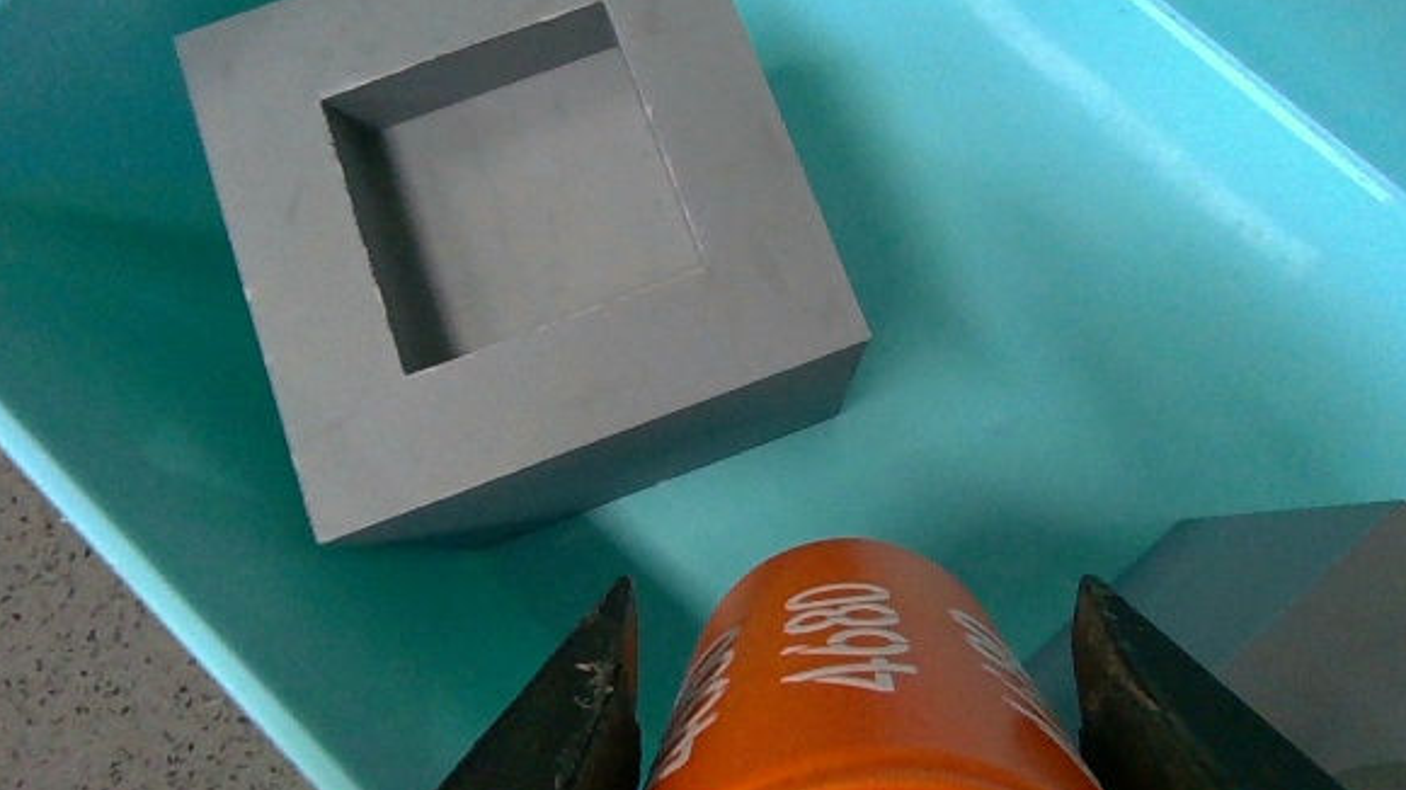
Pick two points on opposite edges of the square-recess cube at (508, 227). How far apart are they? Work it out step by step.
Real size ≈ 8.8 cm
Edge pixels: (253, 316), (784, 132)
Apparent size = √((784 − 253)² + (316 − 132)²) = 562 px
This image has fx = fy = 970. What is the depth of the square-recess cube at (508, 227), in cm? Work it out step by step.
Distance from the camera = focal length × real size ÷ apparent size = 970 × 8.8 ÷ 562 = 15.2 cm
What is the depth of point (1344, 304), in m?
0.23
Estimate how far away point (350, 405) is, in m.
0.15
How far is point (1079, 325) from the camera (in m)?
0.23
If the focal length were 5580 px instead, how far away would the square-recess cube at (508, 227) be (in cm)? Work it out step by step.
Distance from the camera = focal length × real size ÷ apparent size = 5580 × 8.8 ÷ 562 = 87.4 cm
